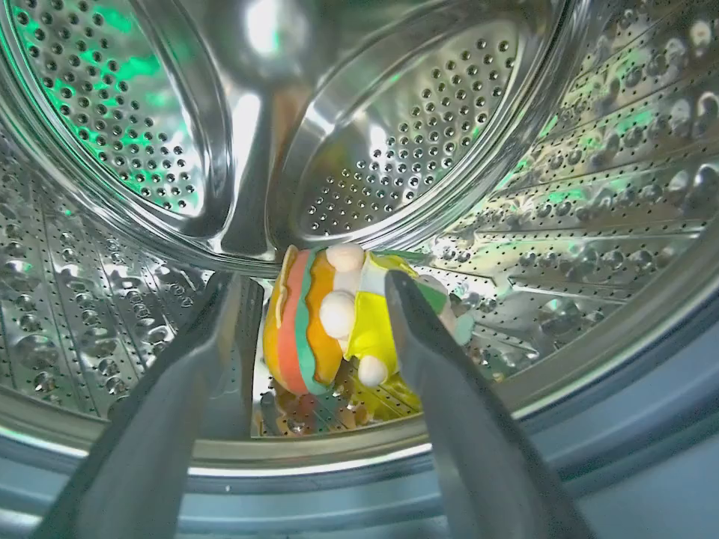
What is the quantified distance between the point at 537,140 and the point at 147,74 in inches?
14.71

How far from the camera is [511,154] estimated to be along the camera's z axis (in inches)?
14.88

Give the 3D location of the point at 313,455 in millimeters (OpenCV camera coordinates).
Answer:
(-22, 88, 174)

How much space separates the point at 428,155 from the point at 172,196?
28.7 cm

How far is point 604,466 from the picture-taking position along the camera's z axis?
0.123 m

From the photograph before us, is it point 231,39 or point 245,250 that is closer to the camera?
point 231,39

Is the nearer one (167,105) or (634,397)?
(634,397)

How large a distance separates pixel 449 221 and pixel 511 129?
0.356 ft

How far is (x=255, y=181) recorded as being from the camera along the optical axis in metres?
0.396

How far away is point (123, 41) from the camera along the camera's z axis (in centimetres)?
30.0

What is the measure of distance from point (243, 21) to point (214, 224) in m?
0.210

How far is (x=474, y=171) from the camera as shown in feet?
1.327

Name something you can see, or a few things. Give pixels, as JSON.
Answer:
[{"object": "shiny steel drum", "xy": [31, 247]}, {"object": "plush toy", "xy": [305, 330]}]

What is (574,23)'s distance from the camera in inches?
12.76

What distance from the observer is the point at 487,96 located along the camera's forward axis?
0.378 metres

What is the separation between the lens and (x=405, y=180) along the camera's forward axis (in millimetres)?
425

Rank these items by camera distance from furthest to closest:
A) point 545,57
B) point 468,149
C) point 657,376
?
point 468,149 → point 545,57 → point 657,376

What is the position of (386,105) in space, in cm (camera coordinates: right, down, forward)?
(2.7, -17.0, 38.0)
